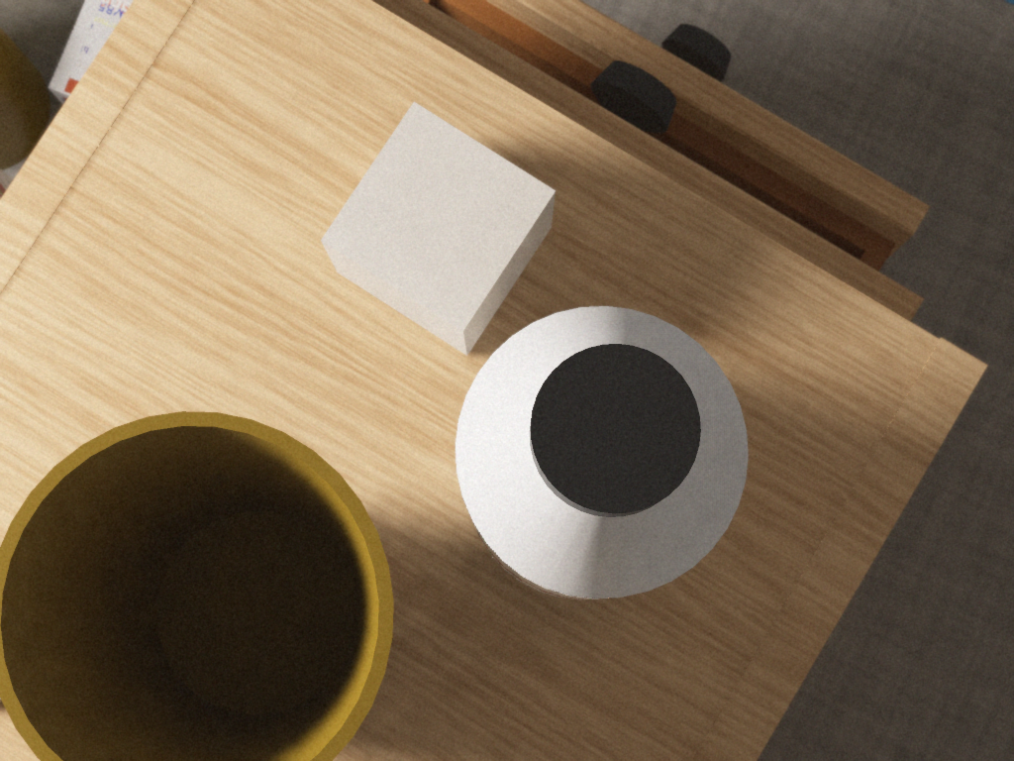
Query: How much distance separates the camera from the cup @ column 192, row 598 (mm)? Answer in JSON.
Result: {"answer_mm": 443}
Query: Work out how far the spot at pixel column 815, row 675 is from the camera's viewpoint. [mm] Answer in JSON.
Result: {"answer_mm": 830}
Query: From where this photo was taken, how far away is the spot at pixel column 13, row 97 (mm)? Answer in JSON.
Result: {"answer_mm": 808}
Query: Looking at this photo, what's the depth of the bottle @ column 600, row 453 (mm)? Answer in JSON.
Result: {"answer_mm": 303}
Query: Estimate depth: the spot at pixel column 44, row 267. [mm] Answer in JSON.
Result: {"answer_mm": 458}
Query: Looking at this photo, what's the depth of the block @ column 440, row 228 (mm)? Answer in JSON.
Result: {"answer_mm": 417}
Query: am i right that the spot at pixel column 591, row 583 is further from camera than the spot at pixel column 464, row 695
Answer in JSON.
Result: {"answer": false}
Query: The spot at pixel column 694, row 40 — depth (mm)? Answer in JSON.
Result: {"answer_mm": 655}
